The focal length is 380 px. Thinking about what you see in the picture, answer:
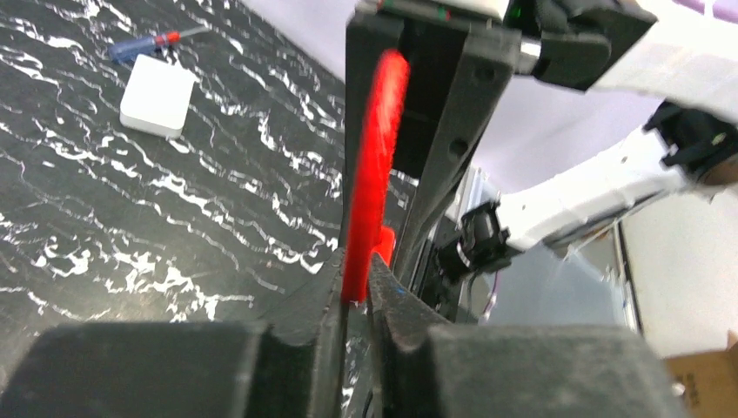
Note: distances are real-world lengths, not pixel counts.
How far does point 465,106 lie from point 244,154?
16.66 inches

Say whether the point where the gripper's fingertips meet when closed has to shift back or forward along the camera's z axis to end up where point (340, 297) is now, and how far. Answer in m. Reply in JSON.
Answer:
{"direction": "back", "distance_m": 0.036}

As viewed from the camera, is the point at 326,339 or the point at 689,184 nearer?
the point at 326,339

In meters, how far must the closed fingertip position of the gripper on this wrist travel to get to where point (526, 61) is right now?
0.108

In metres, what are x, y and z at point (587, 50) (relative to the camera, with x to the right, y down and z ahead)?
(0.132, -0.096, 0.219)

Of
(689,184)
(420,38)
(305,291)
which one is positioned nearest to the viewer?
(305,291)

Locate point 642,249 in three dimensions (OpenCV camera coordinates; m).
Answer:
(2.045, 0.268, 2.710)

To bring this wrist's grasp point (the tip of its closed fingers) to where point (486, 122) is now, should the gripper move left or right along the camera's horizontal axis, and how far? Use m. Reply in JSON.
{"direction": "right", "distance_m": 0.054}

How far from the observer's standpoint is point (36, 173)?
0.376 meters

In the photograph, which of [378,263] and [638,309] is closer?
[378,263]

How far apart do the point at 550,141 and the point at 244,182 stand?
0.577 metres

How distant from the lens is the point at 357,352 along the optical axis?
18.42 inches

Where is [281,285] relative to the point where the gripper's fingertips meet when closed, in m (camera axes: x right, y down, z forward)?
(-0.095, 0.070, 0.307)

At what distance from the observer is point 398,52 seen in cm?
15.3

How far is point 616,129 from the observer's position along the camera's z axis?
26.32 inches

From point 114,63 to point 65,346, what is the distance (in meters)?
0.577

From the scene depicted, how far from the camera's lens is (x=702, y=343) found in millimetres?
2014

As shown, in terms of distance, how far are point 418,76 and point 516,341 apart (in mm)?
149

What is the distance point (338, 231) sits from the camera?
21.36 inches

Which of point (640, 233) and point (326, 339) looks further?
point (640, 233)

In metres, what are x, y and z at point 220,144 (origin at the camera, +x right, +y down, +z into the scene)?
(-0.191, -0.091, 0.508)

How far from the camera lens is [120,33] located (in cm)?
50.9

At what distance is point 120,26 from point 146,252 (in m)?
0.340

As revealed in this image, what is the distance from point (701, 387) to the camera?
5.608 feet

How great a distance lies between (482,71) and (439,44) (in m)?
0.022

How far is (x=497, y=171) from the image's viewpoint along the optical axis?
80.9 centimetres

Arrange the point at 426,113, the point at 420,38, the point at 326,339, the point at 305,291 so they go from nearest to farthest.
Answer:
the point at 326,339 < the point at 305,291 < the point at 420,38 < the point at 426,113
